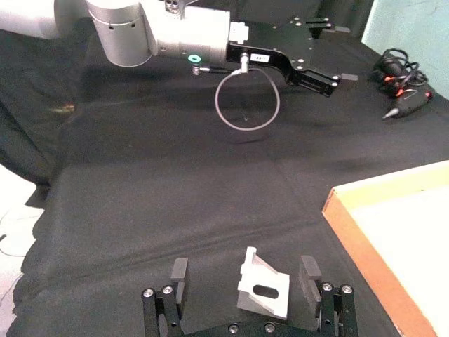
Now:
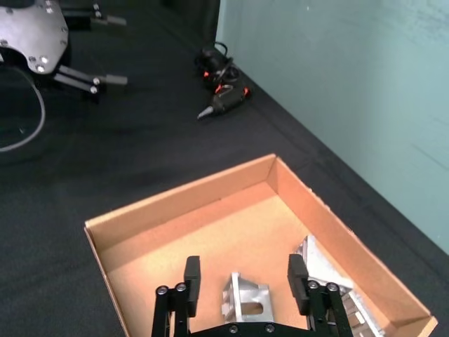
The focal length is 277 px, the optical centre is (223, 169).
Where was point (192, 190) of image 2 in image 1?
[409, 176]
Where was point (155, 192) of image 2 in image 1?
[359, 177]
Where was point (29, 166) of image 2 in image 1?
[258, 146]
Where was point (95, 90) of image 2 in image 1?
[335, 84]
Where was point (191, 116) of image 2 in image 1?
[374, 116]
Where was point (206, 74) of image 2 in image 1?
[388, 78]
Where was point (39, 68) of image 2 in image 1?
[298, 66]
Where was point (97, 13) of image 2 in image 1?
[328, 24]
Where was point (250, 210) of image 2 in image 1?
out of view
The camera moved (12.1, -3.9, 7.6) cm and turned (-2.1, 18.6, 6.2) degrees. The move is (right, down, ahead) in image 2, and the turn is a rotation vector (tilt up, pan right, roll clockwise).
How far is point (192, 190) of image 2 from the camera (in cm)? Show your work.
In image 1: (409, 176)
Lens distortion: small
Corrected for the turn = (409, 176) rotated by (2.1, -18.6, -6.2) degrees = (298, 153)
Parallax in x = 298 - 192 = 106 px
Pixels from centre = 298 - 223 = 75 px
Depth = (focal length * move right - pixels from centre * move ahead) / parallax = (277 * 12.1 - 75 * 7.6) / 106 = (3351.7 - 570) / 106 = 2781.7 / 106 = 26.2 cm
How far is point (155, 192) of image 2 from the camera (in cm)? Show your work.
In image 1: (359, 177)
Lens distortion: small
Corrected for the turn = (359, 177) rotated by (2.1, -18.6, -6.2) degrees = (259, 158)
Parallax in x = 259 - 155 = 104 px
Pixels from centre = 259 - 223 = 36 px
Depth = (focal length * move right - pixels from centre * move ahead) / parallax = (277 * 12.1 - 36 * 7.6) / 104 = (3351.7 - 273.6) / 104 = 3078.1 / 104 = 29.6 cm
